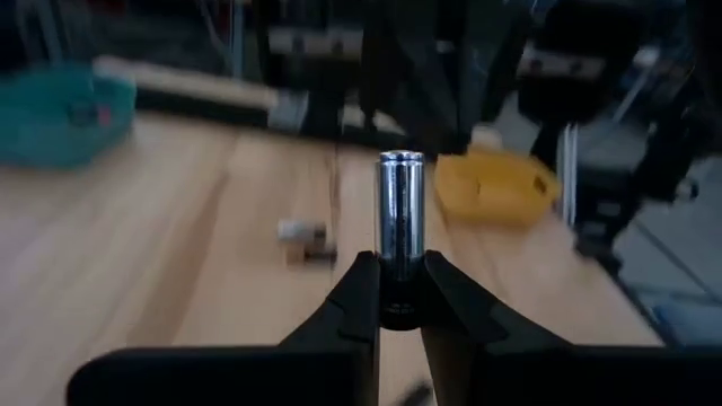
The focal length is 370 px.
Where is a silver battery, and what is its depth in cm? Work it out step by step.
Location: (399, 170)
Edge pixels: (399, 150), (399, 281)
Apparent span = 281 - 150 = 131 px
Actual span ≈ 3.4 cm
Depth = focal length × actual span / apparent span = 370 × 3.4 / 131 = 9.6 cm
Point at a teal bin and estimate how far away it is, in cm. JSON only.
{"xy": [65, 106], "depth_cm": 46.0}
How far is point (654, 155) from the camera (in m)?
0.638
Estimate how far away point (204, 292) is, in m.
0.297
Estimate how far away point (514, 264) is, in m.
0.416
